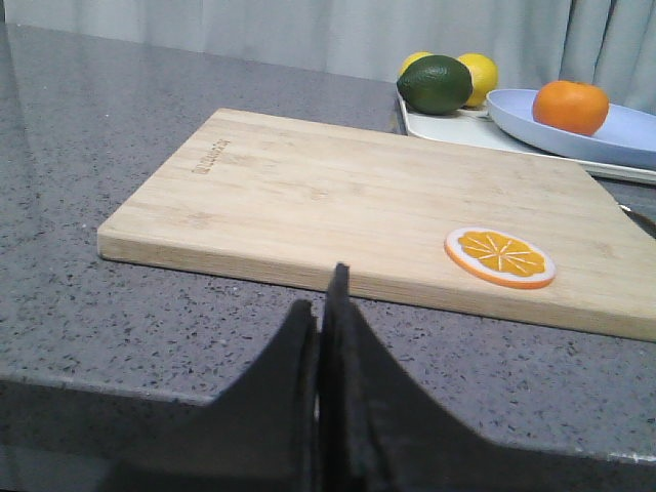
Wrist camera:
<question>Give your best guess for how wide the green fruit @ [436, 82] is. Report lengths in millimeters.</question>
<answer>72 millimeters</answer>
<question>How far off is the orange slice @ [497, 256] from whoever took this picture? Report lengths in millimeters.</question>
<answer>272 millimeters</answer>
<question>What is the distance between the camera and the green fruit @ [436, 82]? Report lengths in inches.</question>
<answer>22.2 inches</answer>
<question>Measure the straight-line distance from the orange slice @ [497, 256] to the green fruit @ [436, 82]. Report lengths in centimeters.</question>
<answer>34.3 centimeters</answer>
